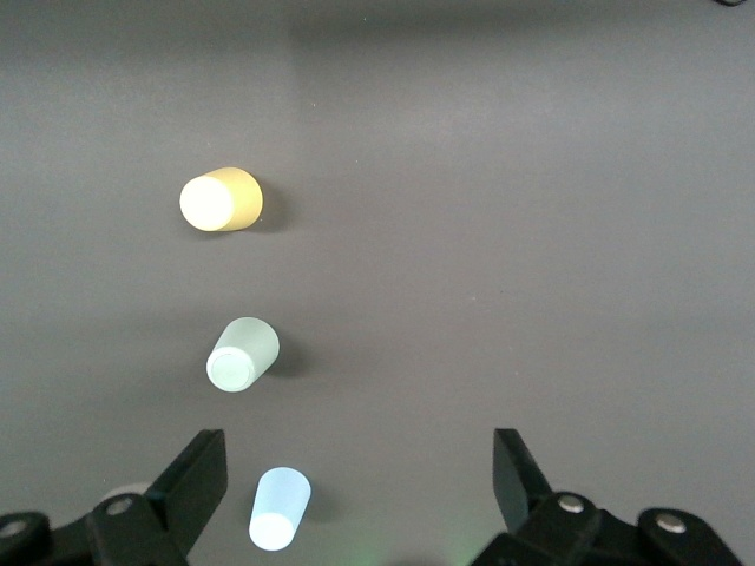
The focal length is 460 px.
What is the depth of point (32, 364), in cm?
60.6
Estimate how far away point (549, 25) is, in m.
0.512
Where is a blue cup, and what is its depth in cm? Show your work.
Pixel: (280, 509)
Opposite edges: (253, 501), (302, 517)
Span in pixels = √((302 - 253)² + (517 - 501)²) = 52 px
True span ≈ 6.8 cm
Distance from the camera = focal length · true span / span in pixels = 460 · 6.8 / 52 = 60.2 cm
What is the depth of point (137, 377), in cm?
61.2
